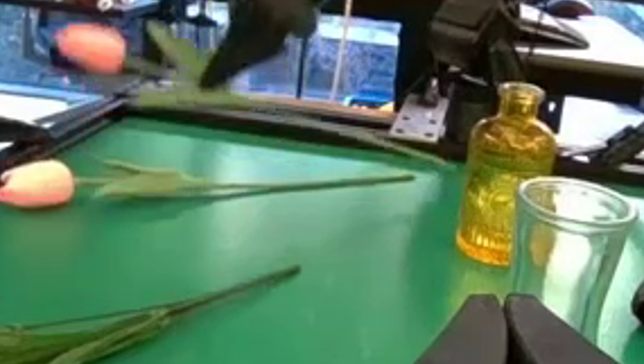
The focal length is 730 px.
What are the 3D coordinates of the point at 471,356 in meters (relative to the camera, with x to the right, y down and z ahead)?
(0.017, 0.019, 0.080)

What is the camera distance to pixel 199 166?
70.4cm

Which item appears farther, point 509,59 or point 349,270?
point 509,59

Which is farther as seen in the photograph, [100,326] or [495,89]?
[495,89]

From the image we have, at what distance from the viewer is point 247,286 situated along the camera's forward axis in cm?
49.2

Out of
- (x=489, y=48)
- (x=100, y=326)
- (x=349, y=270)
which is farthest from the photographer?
(x=489, y=48)

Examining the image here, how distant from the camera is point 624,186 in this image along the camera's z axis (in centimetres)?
74.1

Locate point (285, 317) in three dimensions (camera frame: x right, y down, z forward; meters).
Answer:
(-0.021, 0.084, 0.463)

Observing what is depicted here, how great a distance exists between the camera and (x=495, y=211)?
20.80 inches

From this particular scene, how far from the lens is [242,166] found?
71.2cm

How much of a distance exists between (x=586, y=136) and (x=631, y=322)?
0.430 meters

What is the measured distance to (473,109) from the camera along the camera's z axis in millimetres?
765

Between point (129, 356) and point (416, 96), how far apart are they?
0.613m

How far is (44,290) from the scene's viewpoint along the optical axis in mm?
477

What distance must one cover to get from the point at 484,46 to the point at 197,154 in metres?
0.299

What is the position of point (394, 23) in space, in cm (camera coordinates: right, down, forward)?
(12.2, -26.0, 120.6)

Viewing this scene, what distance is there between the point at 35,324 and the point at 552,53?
91.9cm

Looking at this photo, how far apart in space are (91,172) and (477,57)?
0.374 meters

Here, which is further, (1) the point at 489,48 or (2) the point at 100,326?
(1) the point at 489,48

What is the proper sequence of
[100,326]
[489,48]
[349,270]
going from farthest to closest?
[489,48], [349,270], [100,326]

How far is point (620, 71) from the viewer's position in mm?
1088

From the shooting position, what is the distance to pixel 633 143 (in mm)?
746

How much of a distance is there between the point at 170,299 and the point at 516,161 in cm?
25.1
